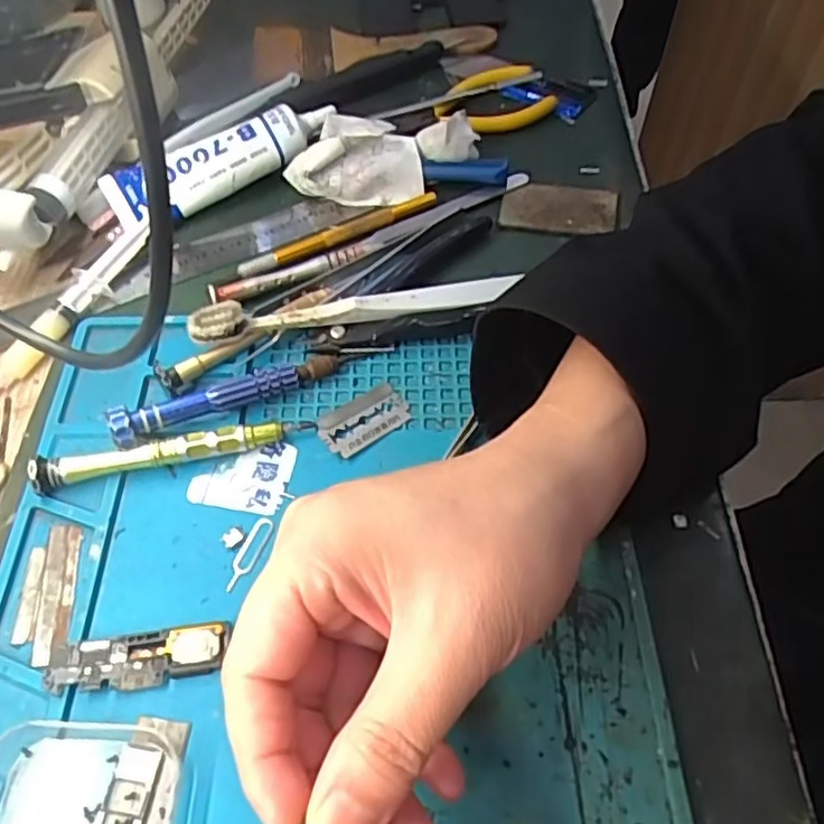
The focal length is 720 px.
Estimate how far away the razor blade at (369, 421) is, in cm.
31.7
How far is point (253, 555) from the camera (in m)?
0.282
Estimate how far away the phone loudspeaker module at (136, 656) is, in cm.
26.1
